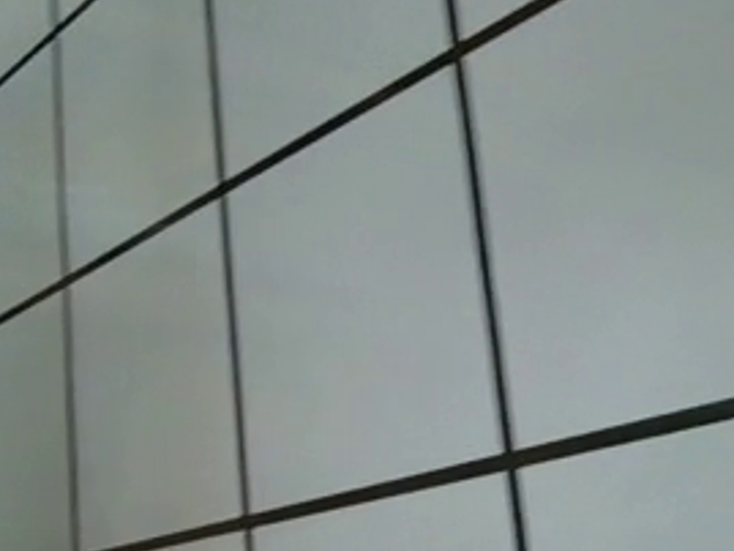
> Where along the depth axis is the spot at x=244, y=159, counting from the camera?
The depth is 0.328 metres.
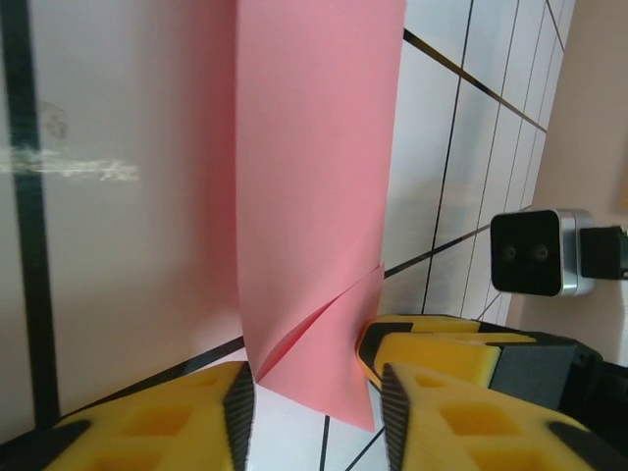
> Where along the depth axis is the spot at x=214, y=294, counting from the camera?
The depth is 0.098 metres.
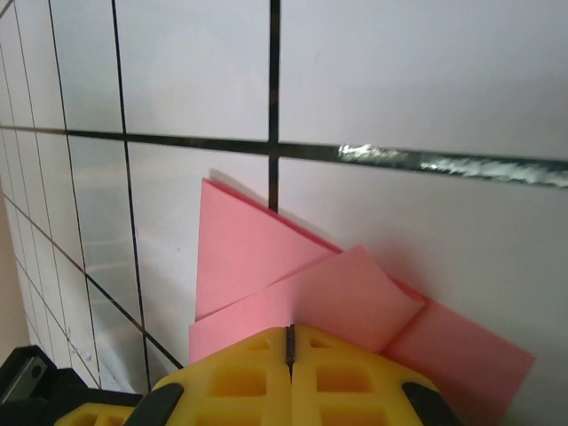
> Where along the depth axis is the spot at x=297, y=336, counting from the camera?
The depth is 0.082 metres.
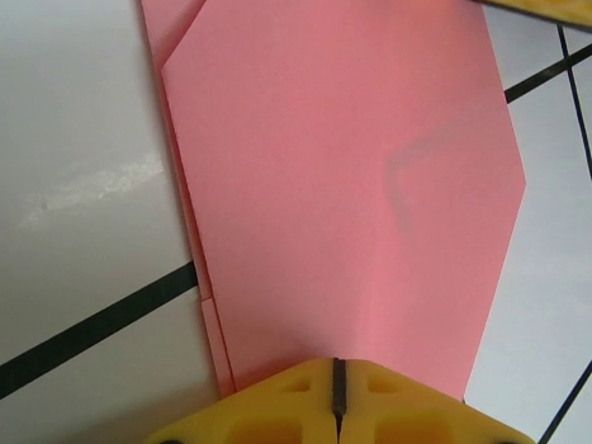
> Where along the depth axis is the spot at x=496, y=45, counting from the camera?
The depth is 0.136 metres.
